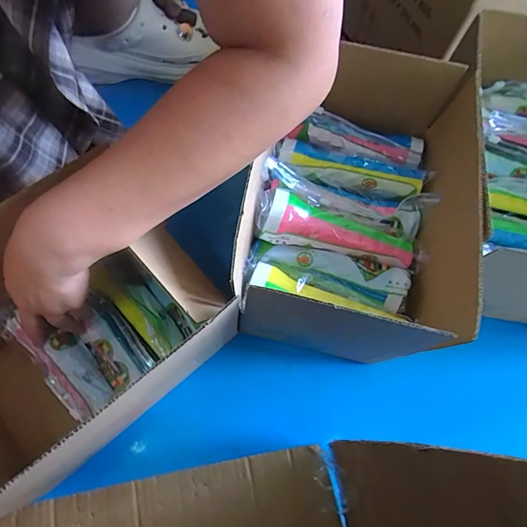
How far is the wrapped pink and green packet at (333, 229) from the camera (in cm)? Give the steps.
Edges: (256, 217), (413, 247)
Real size ≈ 16.4 cm
Size in the image = √((413 - 256)² + (247 - 217)²) = 160 px
Focal length ≈ 380 px
Depth = focal length · real size / size in the image = 380 · 16.4 / 160 = 38.9 cm
